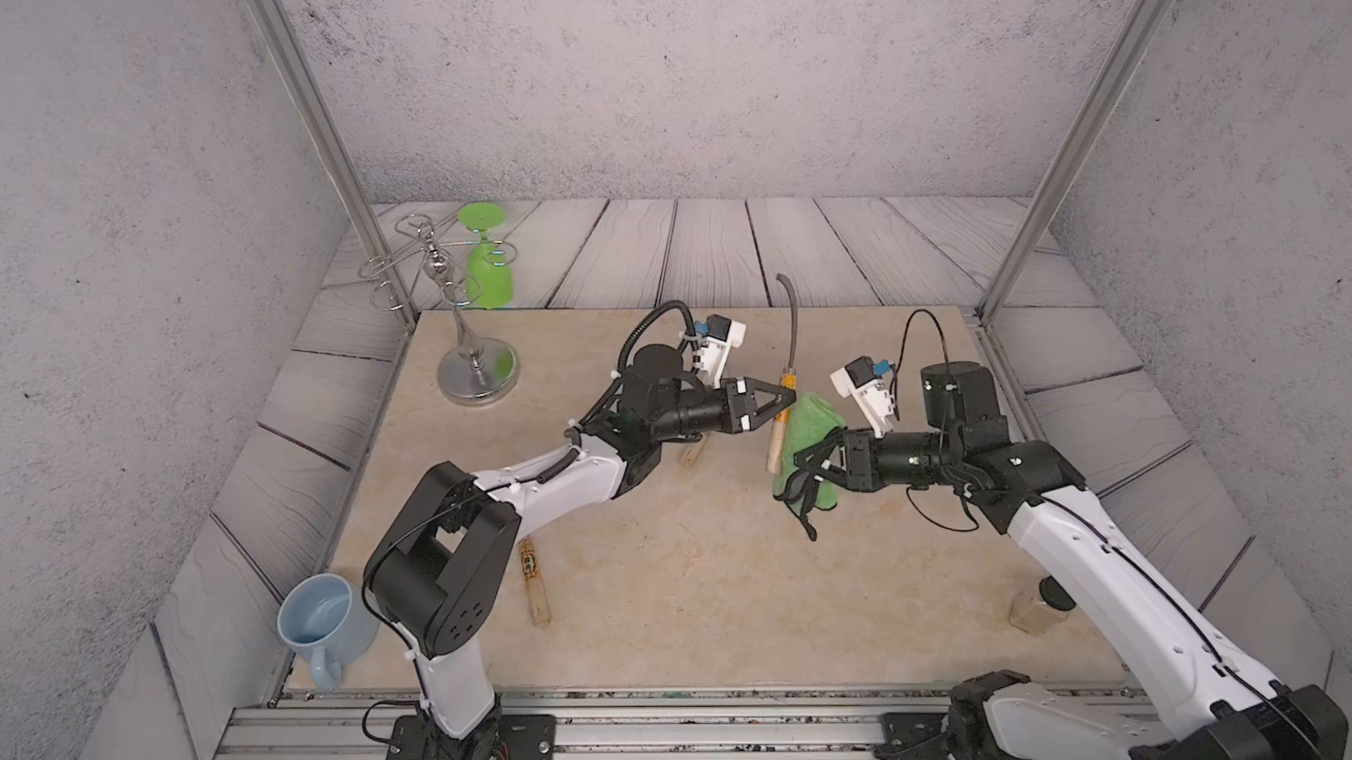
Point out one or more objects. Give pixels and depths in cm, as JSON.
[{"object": "chrome glass rack stand", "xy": [482, 373], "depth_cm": 113.5}, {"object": "aluminium base rail", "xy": [813, 740], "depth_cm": 76.2}]
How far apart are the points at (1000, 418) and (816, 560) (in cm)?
40.8
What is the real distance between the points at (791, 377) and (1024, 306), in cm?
66.5
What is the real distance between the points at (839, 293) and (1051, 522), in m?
0.793
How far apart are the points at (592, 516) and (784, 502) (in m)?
0.327
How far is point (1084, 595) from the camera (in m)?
0.481
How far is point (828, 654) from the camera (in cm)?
82.5
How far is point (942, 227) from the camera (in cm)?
112.6
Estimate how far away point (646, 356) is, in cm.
68.6
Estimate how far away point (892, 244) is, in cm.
115.9
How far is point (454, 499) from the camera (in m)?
0.528
